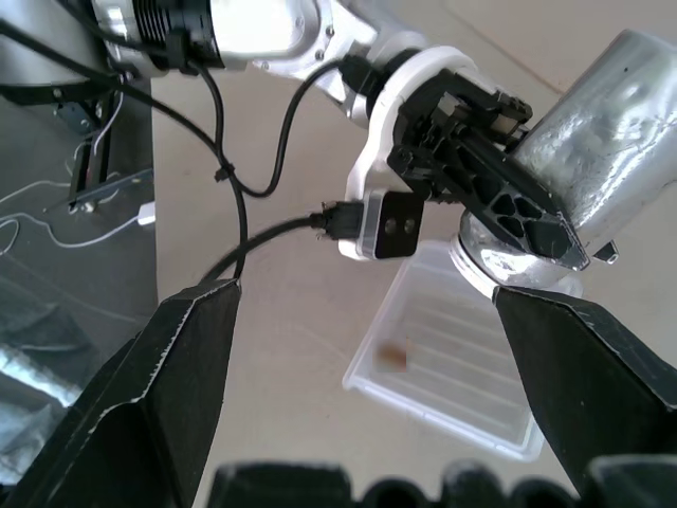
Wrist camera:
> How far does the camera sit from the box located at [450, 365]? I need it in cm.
25.7cm
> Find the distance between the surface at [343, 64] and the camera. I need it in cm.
22.1cm
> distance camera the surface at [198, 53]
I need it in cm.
23.2cm
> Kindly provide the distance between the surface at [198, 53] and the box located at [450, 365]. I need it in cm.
23.4cm
